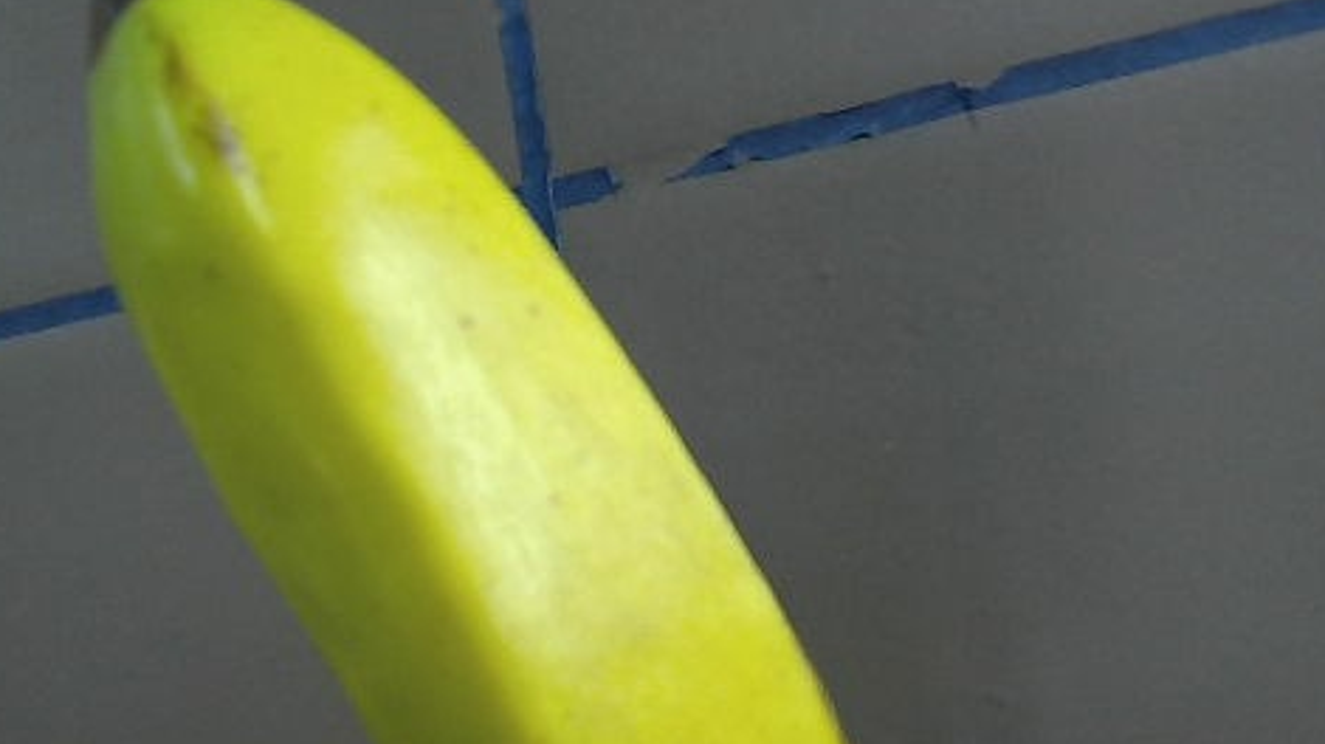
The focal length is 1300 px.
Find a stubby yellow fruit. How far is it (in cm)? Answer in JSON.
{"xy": [432, 443], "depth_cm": 10.1}
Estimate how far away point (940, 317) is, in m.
0.36
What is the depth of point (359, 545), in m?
0.10
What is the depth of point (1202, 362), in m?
0.34
